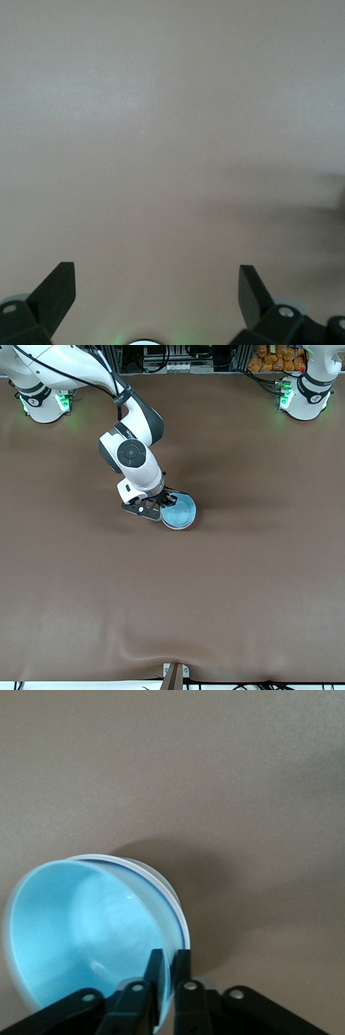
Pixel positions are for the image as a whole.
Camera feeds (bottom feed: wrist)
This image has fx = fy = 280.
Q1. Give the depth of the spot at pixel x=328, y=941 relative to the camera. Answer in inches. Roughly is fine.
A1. ~8 in

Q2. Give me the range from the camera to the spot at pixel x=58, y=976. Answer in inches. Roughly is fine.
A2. ~7 in

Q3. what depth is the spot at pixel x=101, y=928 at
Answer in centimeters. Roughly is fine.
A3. ~20 cm

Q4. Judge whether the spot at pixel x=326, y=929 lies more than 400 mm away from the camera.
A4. nope

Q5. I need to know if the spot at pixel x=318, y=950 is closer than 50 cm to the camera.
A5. yep

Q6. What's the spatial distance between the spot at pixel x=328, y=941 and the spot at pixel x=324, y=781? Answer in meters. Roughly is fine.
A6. ~0.11 m

